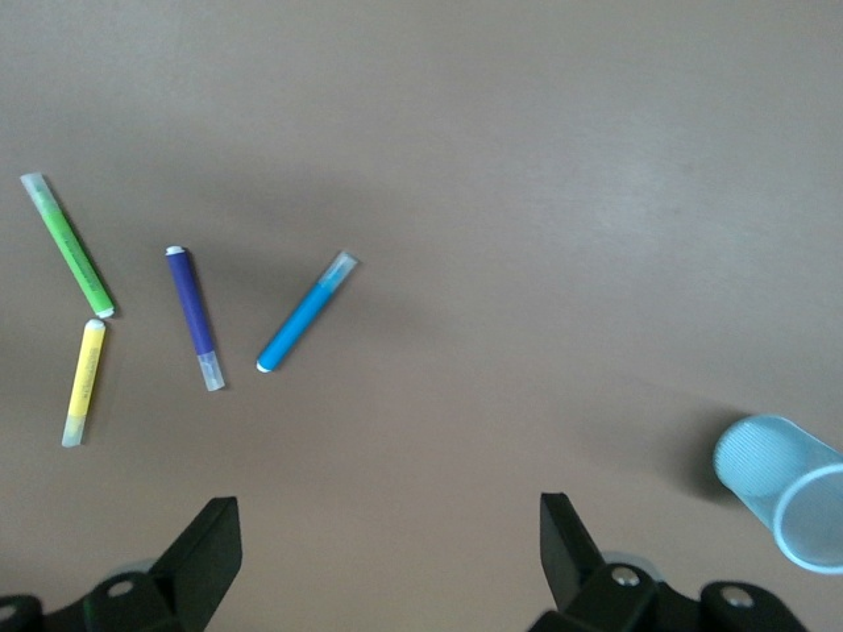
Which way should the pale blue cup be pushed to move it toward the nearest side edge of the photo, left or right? right
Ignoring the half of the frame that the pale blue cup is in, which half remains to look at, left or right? left
